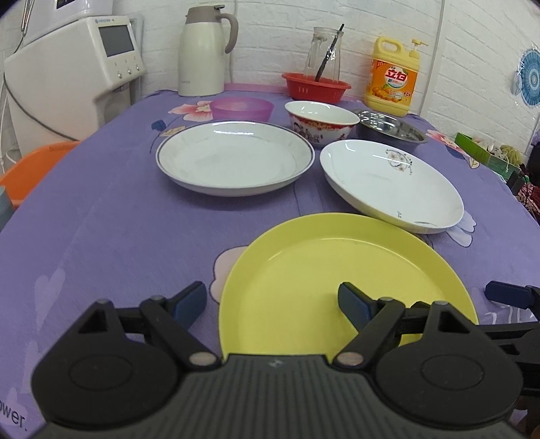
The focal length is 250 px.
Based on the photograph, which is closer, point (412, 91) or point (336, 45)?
point (336, 45)

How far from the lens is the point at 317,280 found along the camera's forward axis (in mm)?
176

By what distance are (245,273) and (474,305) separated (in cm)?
19.8

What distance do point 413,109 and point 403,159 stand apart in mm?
612

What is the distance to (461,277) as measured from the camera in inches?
7.40

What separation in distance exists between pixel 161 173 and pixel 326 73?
0.511m

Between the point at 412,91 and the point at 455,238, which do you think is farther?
the point at 412,91

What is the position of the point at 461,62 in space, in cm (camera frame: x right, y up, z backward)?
(67.3, 59.7, -59.3)

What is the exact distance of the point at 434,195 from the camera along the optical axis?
0.273 m

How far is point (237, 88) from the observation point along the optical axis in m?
0.644

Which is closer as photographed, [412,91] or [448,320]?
[448,320]

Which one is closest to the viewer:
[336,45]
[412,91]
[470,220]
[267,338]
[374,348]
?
[374,348]

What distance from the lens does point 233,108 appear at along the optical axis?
393 mm

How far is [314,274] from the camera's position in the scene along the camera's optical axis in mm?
180

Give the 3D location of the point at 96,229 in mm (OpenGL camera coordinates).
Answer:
(-168, -4, -188)

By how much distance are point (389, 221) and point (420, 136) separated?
272 mm

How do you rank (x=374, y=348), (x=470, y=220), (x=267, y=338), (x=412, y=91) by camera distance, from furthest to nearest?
(x=412, y=91) → (x=470, y=220) → (x=267, y=338) → (x=374, y=348)

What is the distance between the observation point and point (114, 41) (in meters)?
0.414

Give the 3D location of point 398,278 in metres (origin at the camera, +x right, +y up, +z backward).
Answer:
(0.095, -0.043, -0.181)

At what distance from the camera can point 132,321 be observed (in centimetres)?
8.3

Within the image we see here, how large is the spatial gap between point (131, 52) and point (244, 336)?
0.774 meters

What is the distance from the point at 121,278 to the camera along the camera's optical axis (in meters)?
0.157

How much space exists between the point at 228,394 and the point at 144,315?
5.0cm
